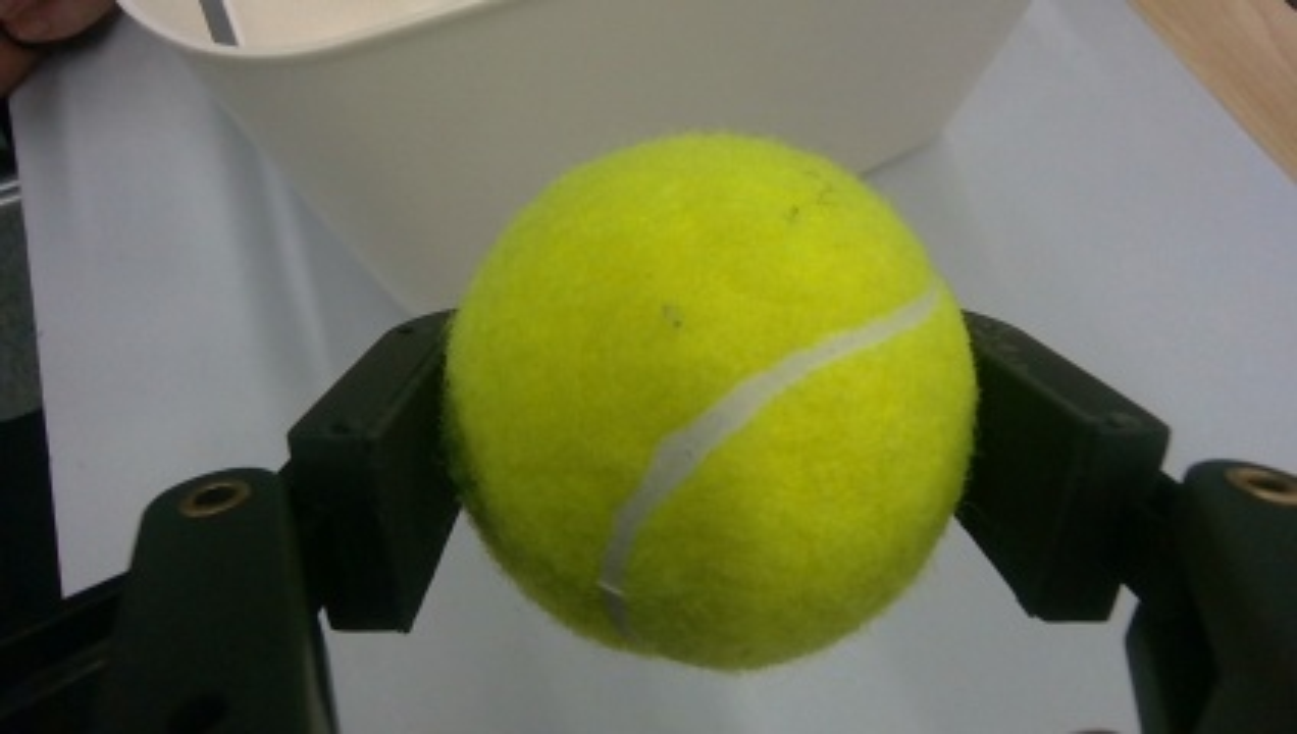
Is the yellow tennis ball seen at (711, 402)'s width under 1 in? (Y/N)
N
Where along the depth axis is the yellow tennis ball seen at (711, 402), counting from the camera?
about 6.4 cm
